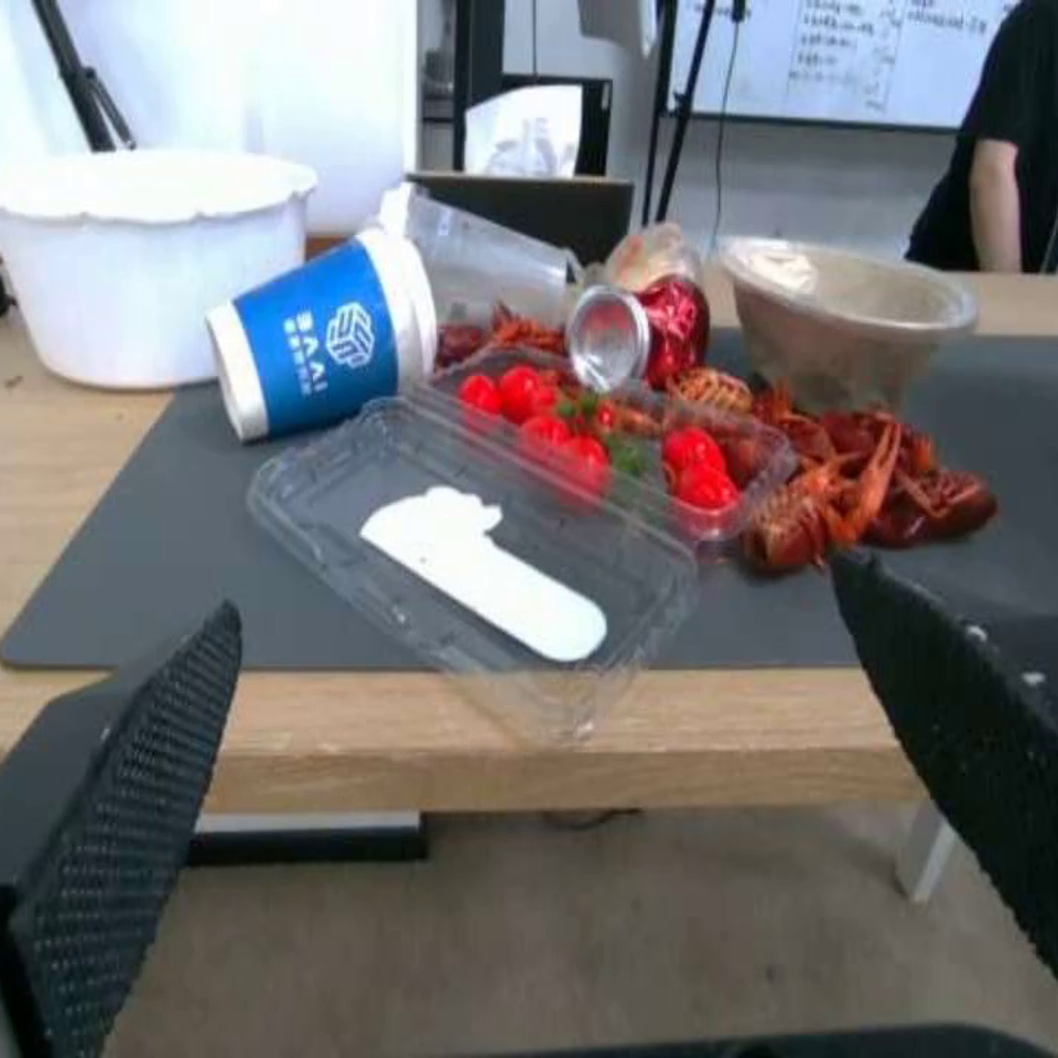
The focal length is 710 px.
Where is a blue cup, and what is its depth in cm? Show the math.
Location: (326, 340)
Edge pixels: (222, 388), (430, 288)
Apparent size = sqrt((430 - 222)**2 + (388 - 288)**2) = 231 px
True size ~ 12.2 cm
Distance = focal length * true size / apparent size = 710 * 12.2 / 231 = 37.5 cm
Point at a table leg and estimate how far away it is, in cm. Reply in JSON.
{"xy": [929, 842], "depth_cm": 108.2}
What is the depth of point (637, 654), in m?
0.257
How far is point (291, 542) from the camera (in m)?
0.311
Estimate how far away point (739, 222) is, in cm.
283.4
